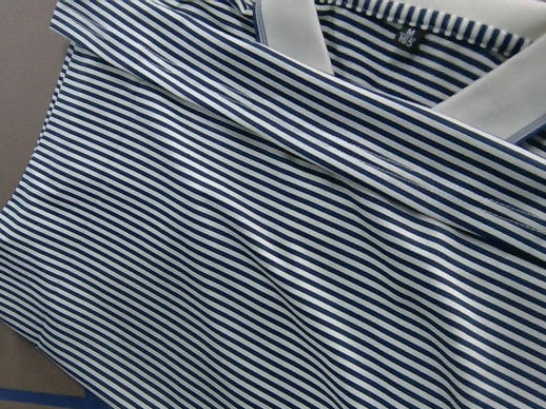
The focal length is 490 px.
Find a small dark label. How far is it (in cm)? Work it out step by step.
Location: (408, 39)
Opposite edges: (397, 32), (421, 43)
Size in the image = sqrt((421 - 397)**2 + (43 - 32)**2) = 26 px
True size ~ 1.5 cm
Depth = focal length * true size / size in the image = 490 * 1.5 / 26 = 28.3 cm
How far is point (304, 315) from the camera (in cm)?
30.1
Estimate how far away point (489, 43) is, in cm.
26.9
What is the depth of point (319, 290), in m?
0.300
